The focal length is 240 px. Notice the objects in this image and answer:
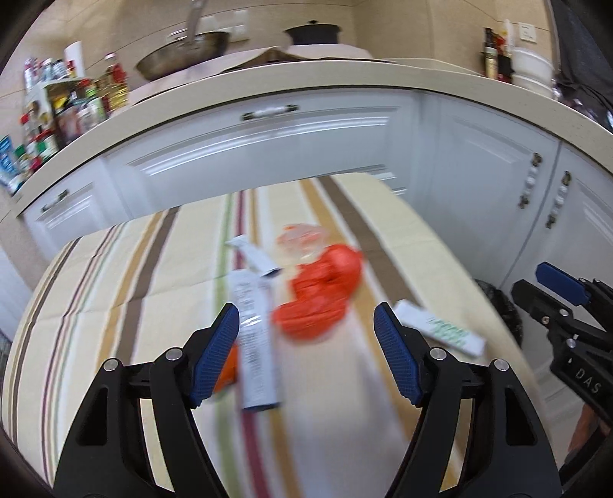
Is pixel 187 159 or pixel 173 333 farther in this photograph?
pixel 187 159

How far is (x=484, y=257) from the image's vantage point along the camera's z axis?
1.568ft

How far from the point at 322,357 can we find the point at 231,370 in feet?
0.231

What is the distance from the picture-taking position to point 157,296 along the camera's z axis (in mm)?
232

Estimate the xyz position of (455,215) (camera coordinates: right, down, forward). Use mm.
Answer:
(405, -88, 552)

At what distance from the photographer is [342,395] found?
0.145 metres

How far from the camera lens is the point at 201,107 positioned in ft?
1.214

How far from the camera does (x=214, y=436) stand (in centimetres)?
12.3

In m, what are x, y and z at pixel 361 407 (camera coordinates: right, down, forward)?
(0.038, 0.113, 0.137)

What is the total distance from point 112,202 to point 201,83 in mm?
345

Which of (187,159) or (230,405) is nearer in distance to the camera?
(230,405)

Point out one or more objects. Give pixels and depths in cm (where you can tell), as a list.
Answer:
- crumpled red plastic bag (318, 295): 17.7 cm
- counter (306, 72): 38.5 cm
- clear wrapper (302, 241)
- striped tablecloth (115, 276): 26.6 cm
- small white strip (253, 254): 25.8 cm
- orange scrap (226, 367)

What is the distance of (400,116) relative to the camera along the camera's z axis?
525 millimetres

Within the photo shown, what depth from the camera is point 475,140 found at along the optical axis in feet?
1.317

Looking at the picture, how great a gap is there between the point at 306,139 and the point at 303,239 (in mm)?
358

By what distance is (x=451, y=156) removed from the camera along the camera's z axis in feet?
1.630

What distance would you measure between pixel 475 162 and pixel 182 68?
796 millimetres

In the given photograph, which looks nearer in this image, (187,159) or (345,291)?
(345,291)
